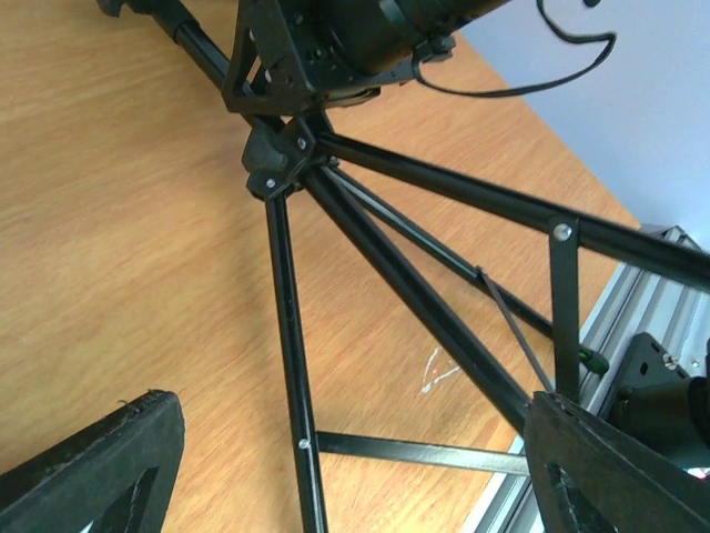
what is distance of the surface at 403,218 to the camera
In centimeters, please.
Depth: 31.7 cm.
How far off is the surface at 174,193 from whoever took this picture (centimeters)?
The camera is 29.9 cm from the surface at 174,193.
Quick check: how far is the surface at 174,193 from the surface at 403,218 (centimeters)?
Looks like 16.2 cm.
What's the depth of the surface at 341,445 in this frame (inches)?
The depth is 9.4 in.
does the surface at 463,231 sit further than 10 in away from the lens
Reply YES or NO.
YES
